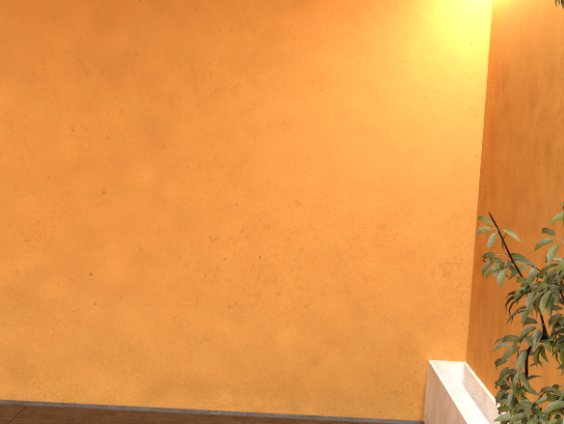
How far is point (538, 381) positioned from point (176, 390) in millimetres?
2520

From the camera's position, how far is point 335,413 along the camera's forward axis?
5637 millimetres

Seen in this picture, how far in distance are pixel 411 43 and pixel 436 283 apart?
1.57 metres

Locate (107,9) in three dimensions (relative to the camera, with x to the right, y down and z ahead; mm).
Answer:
(-1102, -1283, 5455)

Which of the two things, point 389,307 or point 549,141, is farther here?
point 389,307

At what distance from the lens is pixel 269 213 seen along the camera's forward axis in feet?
18.2

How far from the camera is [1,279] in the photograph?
5.60 metres

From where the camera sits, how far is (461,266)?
5.55m

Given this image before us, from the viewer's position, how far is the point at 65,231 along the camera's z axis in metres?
5.57

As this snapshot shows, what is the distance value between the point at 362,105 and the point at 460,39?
777mm

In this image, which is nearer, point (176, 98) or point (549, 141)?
point (549, 141)

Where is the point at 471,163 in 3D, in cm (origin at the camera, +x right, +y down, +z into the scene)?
(124, -31, 549)

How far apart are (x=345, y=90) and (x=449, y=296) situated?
59.1 inches

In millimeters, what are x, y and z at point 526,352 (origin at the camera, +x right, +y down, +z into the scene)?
(788, 451, 2730)

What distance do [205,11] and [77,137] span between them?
1.14m

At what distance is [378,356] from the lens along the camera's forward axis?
5.60m

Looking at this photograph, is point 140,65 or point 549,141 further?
point 140,65

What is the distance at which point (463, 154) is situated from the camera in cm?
549

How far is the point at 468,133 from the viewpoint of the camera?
548 cm

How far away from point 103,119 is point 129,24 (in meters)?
0.62

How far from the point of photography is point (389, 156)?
550 cm
